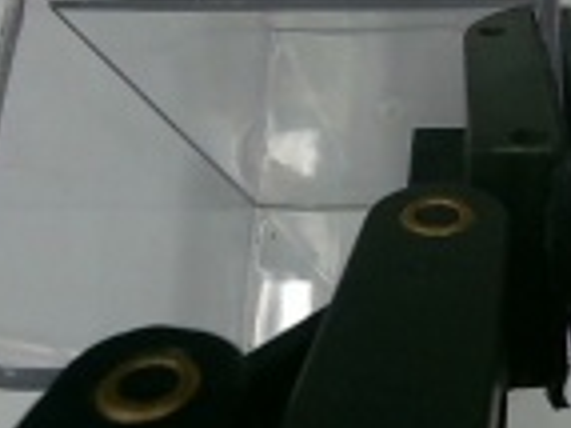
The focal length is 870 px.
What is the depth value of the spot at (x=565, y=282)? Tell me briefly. Looks like 3.2 inches.
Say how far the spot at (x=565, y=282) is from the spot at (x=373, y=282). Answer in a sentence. It's about 1.0 inches.
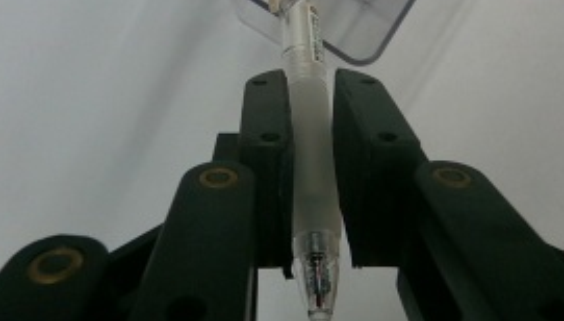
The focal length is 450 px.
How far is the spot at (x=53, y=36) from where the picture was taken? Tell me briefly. Depth: 9.3 inches.
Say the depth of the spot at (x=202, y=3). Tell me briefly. About 9.3 inches.
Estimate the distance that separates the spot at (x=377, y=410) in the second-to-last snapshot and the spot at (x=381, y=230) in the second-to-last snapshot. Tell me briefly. Roughly 0.8 inches in a straight line.
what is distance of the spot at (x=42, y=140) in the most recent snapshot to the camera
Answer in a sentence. Its depth is about 9.7 inches.
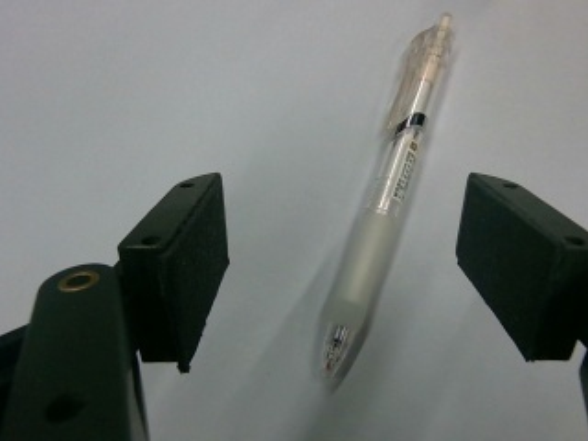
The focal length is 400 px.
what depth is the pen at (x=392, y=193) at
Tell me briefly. About 5.7 inches.
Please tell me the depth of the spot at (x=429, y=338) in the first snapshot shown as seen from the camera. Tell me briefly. 2.4 inches, roughly.
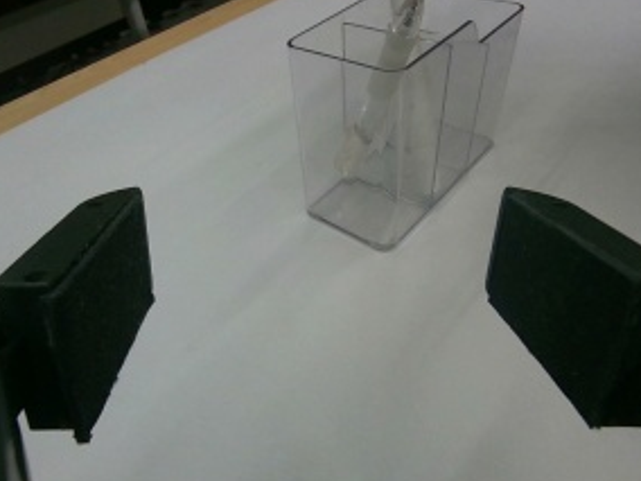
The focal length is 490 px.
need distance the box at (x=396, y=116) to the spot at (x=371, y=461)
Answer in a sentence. It's about 5.4 inches.
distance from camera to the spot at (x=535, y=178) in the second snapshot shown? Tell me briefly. 10.1 inches, roughly.
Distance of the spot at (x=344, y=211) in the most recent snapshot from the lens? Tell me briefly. Looks like 10.5 inches.
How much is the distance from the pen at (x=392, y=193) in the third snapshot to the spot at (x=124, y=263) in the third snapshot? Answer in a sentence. I get 3.9 inches.
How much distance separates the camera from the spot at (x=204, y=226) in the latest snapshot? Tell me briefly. 11.4 inches from the camera.
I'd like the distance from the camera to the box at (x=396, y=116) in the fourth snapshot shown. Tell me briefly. 8.2 inches or so.
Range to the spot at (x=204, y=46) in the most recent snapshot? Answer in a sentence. The spot at (x=204, y=46) in the most recent snapshot sits about 19.2 inches away.
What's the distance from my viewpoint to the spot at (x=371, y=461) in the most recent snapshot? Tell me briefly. 7.3 inches.
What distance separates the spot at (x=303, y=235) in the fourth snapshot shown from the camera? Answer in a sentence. Its depth is about 11.0 inches.
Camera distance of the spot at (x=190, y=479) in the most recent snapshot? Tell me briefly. Looks like 7.3 inches.
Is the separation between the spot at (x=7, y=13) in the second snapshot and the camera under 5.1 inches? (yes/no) No.
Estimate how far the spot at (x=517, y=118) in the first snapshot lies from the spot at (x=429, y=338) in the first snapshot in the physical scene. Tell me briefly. 1.3 inches or so.
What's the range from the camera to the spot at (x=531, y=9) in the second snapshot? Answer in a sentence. The camera is 9.4 inches from the spot at (x=531, y=9) in the second snapshot.
